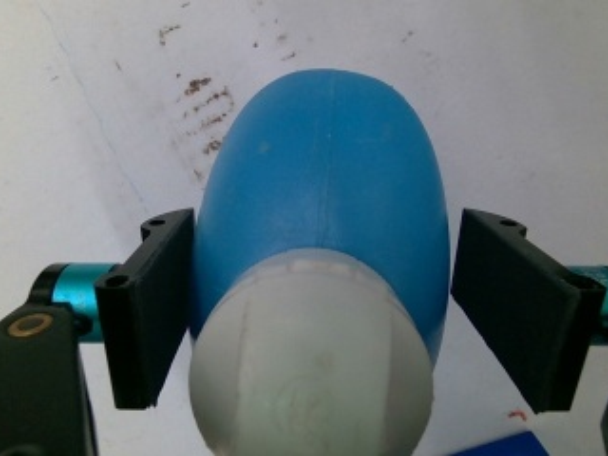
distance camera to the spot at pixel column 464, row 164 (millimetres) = 231
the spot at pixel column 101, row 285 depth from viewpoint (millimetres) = 70
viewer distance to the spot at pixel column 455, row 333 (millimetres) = 246
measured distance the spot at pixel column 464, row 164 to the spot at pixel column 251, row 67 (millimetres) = 130
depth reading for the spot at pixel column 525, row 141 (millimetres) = 227
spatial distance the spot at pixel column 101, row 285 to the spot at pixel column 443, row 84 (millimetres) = 209
